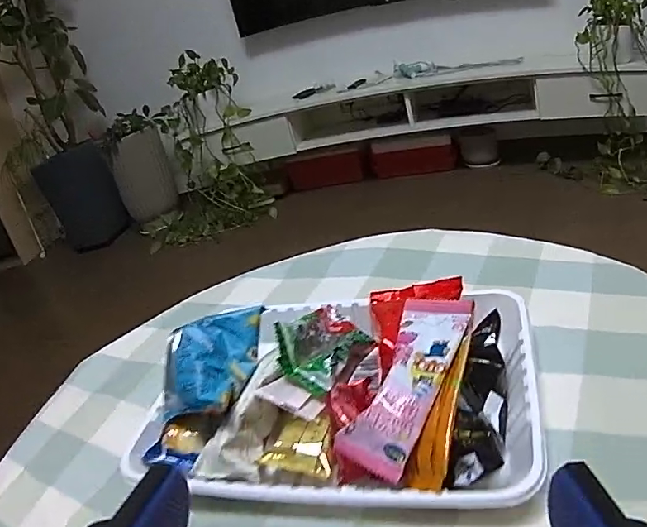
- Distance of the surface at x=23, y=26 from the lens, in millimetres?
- Around 1902 millimetres.
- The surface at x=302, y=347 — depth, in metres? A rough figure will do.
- About 0.35 metres.
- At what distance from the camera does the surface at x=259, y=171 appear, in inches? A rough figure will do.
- I'd say 83 inches.
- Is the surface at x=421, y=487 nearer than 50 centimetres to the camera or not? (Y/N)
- Y
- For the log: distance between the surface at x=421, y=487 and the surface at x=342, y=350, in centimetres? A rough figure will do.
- I get 12 centimetres.
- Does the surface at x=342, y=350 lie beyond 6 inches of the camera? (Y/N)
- Y
